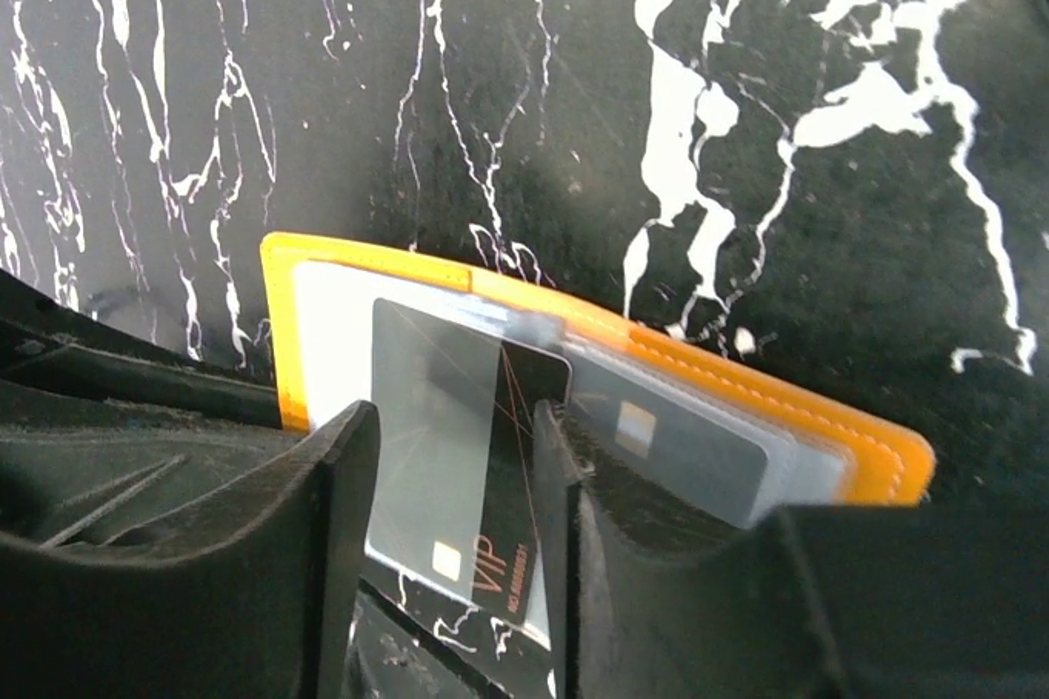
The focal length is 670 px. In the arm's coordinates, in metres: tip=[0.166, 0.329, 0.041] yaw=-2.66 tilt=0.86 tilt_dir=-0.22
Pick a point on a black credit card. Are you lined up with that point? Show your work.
Black credit card: at (522, 501)
Going straight down, the gripper lands at: (488, 396)
Error right in the picture ≈ 0.007 m
Error up in the picture ≈ -0.027 m
Picture right, in the arm's axes = (cos(yaw), sin(yaw)) = (cos(-2.66), sin(-2.66)) = (-0.886, -0.463)
Picture up, in the arm's axes = (-sin(yaw), cos(yaw)) = (0.463, -0.886)
Move = error right * picture right + error up * picture up = 0.007 * (-0.886, -0.463) + (-0.027) * (0.463, -0.886) = (-0.019, 0.021) m
Goal = tip + move = (0.166, 0.329) + (-0.019, 0.021) = (0.147, 0.350) m
Distance to move = sqrt((-0.019)^2 + 0.021^2) = 0.028 m
Lined up (within 0.02 m)? 0.028 >= 0.02, so no
